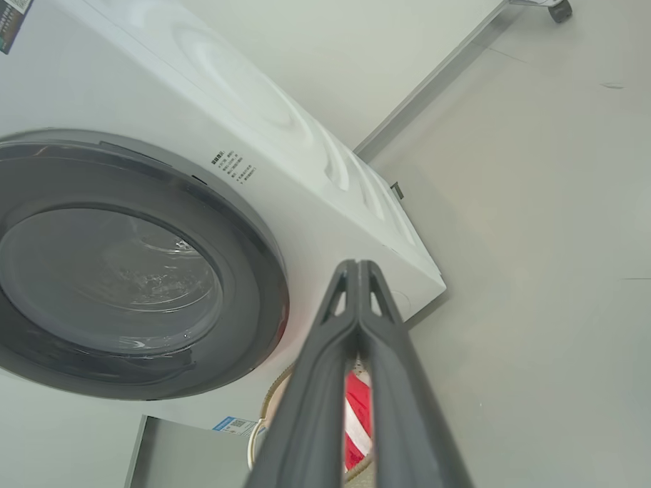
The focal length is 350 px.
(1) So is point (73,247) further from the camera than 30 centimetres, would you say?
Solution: yes
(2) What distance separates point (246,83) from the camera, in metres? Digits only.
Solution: 0.64
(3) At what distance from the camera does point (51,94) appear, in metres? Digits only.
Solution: 0.38
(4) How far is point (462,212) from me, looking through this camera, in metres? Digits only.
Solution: 0.74
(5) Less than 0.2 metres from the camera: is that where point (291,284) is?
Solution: no
